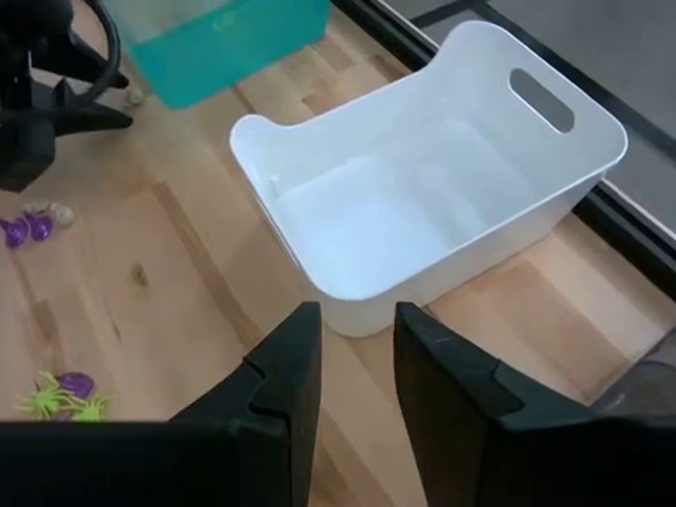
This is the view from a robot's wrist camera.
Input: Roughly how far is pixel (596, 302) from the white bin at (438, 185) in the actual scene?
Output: approximately 0.127 meters
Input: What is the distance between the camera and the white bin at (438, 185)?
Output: approximately 0.333 meters
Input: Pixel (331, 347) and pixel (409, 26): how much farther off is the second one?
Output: approximately 0.124 meters
